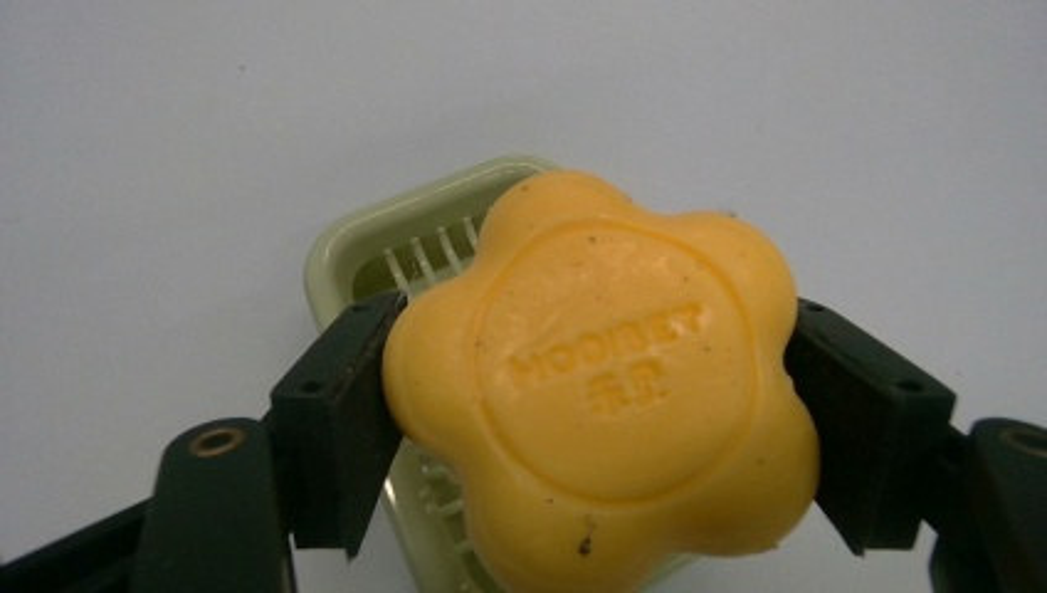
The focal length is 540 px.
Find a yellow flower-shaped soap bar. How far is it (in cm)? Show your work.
Position in the image: (586, 379)
Opposite edges: (391, 409), (782, 354)
Apparent size = √((782 - 391)² + (409 - 354)²) = 395 px
Physical size ≈ 5.4 cm
Distance from the camera = focal length · physical size / apparent size = 540 · 5.4 / 395 = 7.4 cm
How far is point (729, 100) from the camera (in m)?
0.222
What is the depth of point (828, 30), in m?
0.241
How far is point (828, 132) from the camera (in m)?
0.216
